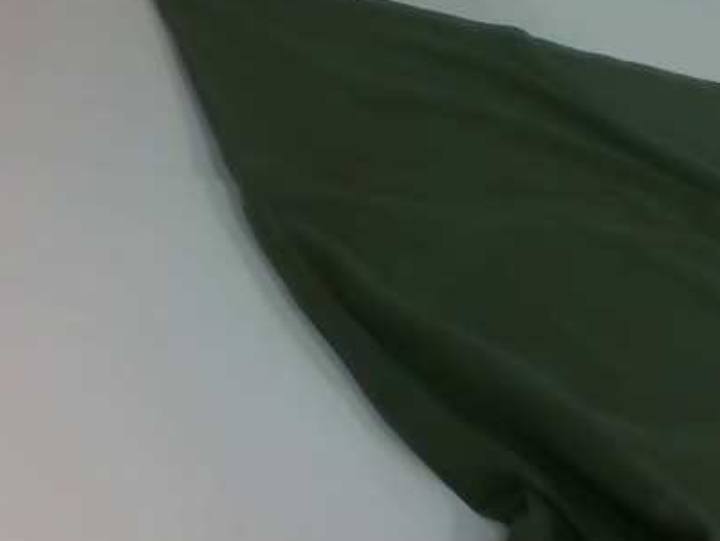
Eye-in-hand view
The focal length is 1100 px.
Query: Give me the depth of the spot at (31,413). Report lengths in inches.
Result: 10in.
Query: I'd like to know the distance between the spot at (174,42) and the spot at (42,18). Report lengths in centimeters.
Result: 6cm.
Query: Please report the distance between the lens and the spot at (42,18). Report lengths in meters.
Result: 0.46m.
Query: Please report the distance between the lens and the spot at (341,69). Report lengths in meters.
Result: 0.52m.
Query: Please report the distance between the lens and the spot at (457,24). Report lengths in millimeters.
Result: 653mm.
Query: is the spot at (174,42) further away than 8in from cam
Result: Yes.
